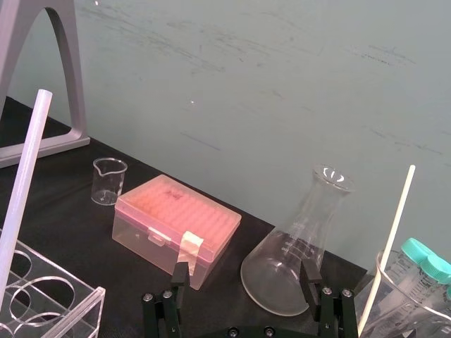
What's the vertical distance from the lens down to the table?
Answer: 0.229 m
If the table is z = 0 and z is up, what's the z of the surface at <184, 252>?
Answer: 0.039 m
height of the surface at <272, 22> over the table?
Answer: 0.278 m
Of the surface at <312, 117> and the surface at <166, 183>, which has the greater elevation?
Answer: The surface at <312, 117>
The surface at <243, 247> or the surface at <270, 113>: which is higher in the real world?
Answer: The surface at <270, 113>
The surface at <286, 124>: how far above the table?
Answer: 0.096 m
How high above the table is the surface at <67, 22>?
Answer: 0.181 m
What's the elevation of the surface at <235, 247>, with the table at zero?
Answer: 0.000 m
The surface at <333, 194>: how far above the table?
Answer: 0.139 m
